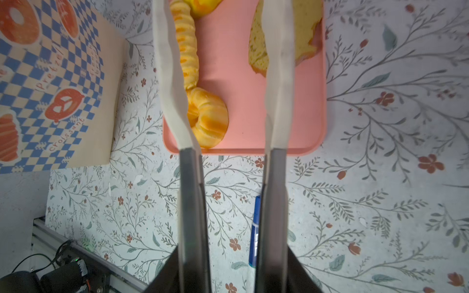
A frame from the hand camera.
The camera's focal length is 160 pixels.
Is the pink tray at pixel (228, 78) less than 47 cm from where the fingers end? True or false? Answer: True
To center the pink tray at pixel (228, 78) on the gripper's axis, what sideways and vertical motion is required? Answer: Left: 0.4 cm; up: 5.4 cm
